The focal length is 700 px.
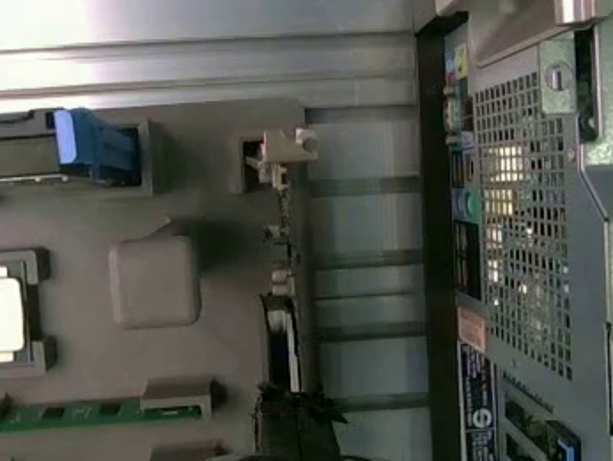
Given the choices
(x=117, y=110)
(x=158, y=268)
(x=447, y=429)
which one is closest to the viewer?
(x=158, y=268)

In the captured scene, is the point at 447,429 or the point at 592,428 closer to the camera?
the point at 592,428

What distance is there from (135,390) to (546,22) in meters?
0.269

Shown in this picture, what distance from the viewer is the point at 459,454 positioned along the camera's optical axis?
1.250ft

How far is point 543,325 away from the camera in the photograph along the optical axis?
271 millimetres

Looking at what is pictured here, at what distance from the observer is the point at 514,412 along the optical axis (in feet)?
1.142

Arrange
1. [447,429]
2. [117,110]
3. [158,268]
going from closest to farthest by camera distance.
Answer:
[158,268] → [117,110] → [447,429]

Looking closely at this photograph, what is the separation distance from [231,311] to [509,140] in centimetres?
17.0

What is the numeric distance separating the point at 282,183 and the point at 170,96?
0.364 feet

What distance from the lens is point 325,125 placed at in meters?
0.379

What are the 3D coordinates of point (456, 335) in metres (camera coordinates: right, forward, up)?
(0.078, 0.375, -0.055)

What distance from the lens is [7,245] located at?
0.359 m

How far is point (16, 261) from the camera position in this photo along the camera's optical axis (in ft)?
1.150

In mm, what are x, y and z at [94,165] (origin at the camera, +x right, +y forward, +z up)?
(-75, 243, 23)

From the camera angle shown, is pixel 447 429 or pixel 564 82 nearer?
pixel 564 82

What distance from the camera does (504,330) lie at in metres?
0.315

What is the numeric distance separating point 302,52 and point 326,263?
115 mm

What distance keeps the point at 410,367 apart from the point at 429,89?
0.151m

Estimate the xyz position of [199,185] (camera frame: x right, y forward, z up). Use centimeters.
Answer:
(-5.7, 36.9, 2.4)

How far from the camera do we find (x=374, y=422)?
0.392m

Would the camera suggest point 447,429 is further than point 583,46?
Yes

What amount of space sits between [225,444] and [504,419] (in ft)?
0.481

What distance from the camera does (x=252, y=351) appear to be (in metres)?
0.379
